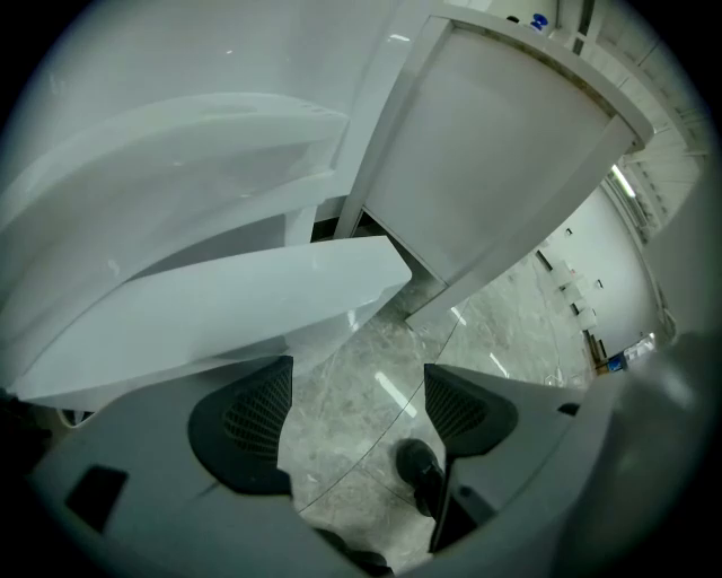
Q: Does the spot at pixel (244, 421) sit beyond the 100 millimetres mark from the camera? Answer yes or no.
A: No
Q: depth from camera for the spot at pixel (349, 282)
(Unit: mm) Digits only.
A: 86
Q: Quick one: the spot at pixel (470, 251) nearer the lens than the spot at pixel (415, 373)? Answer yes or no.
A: Yes
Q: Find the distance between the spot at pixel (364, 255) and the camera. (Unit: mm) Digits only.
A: 99
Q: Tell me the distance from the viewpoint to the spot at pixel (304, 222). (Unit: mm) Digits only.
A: 177
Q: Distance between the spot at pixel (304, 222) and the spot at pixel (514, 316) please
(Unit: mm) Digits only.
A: 1391
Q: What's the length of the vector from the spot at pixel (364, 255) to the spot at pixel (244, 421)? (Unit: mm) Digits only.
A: 98
